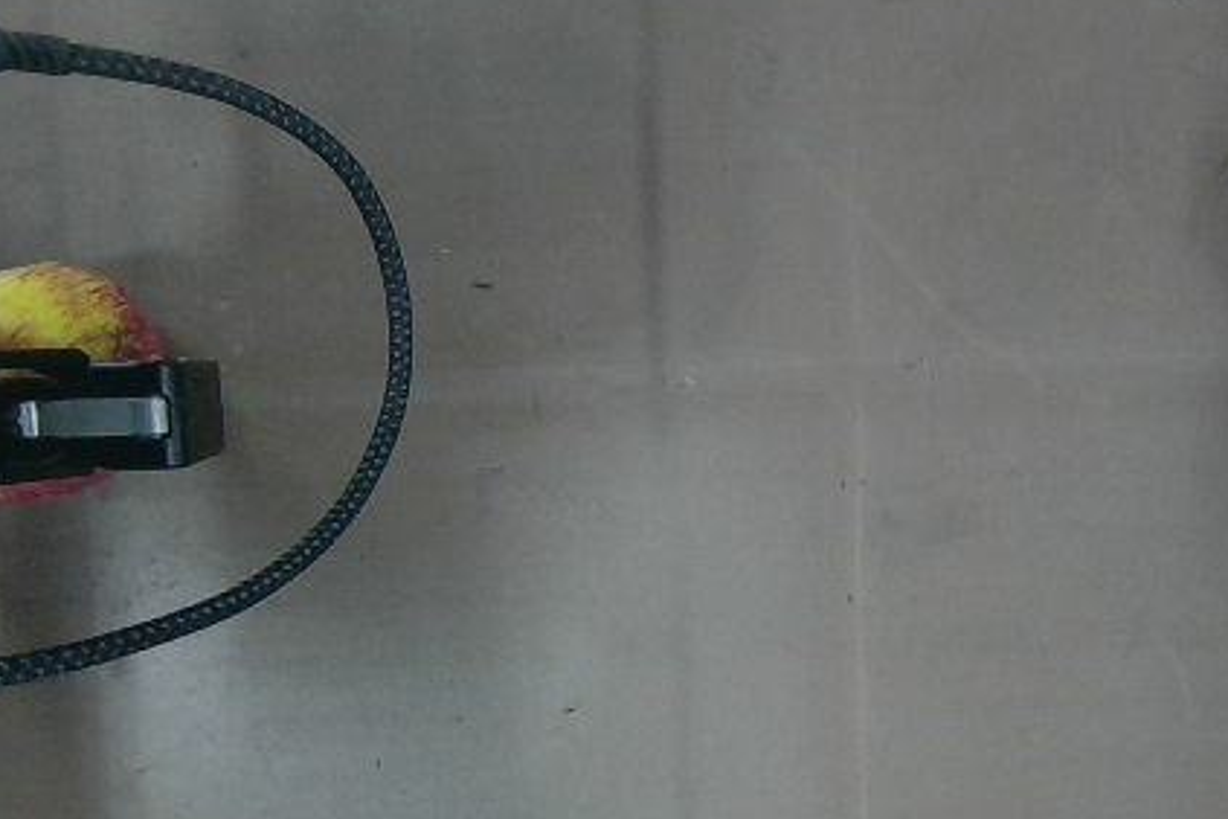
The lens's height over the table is 0.44 m.
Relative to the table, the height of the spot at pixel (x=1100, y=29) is 0.00 m.
